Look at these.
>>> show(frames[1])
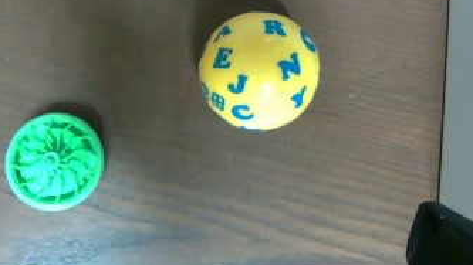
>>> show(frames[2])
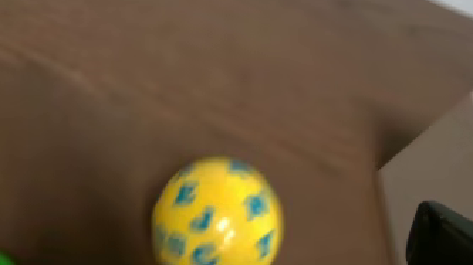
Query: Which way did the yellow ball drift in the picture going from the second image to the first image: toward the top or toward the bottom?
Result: toward the top
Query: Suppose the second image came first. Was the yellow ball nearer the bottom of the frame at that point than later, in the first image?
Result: yes
